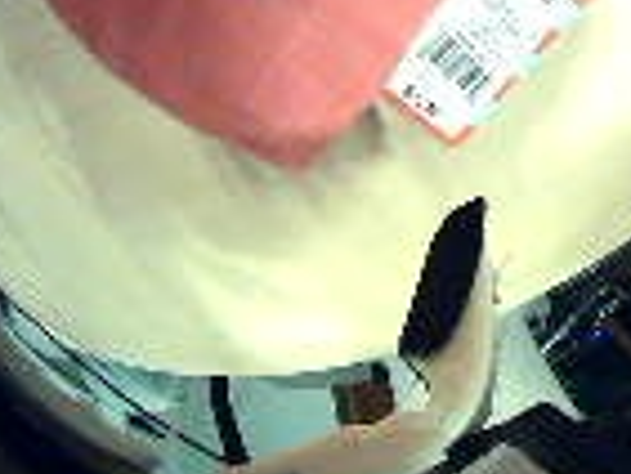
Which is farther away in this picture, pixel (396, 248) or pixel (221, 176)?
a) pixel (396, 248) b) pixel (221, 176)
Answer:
a)
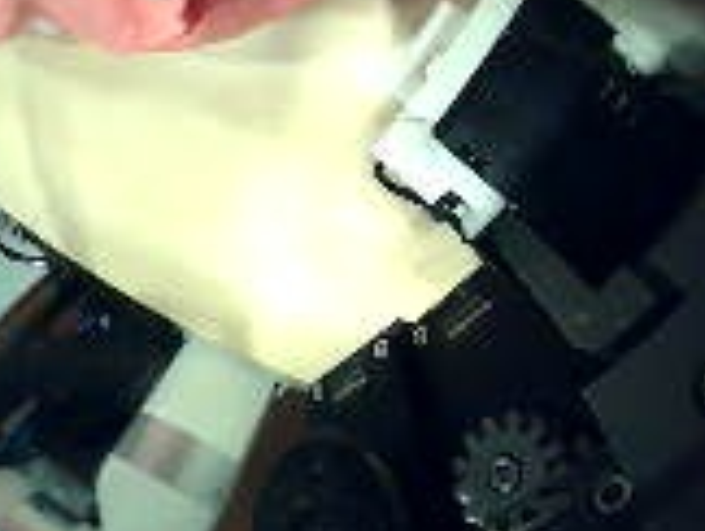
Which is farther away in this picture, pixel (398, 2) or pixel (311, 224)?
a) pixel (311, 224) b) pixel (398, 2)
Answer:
a)
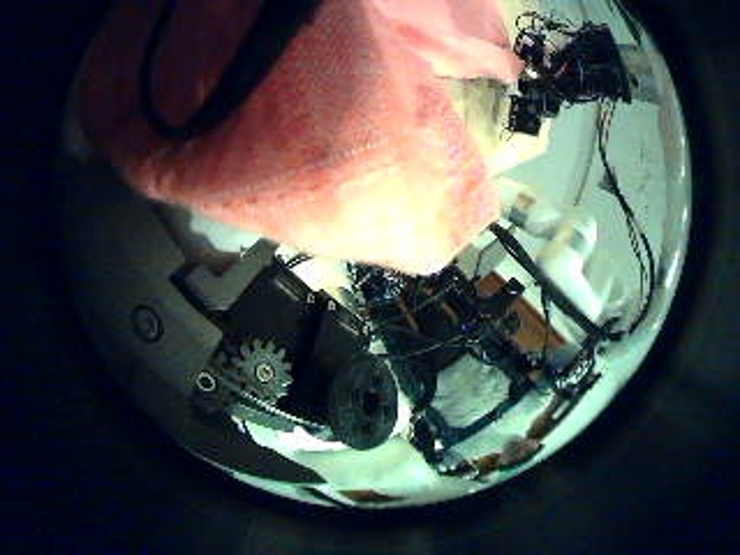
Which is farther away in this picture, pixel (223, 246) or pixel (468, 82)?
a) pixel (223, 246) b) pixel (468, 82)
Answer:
b)
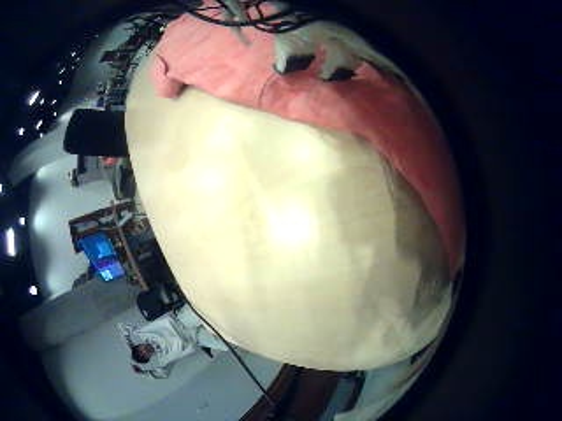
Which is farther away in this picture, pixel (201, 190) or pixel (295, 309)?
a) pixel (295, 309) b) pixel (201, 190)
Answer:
b)
